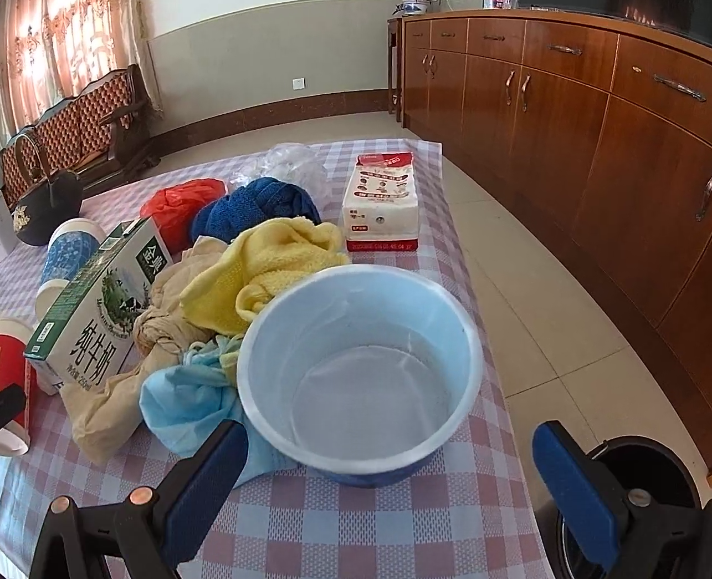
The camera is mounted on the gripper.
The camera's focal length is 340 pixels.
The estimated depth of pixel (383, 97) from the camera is 2.37 m.
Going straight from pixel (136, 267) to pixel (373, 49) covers 2.61 m.
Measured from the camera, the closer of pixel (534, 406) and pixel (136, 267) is pixel (136, 267).
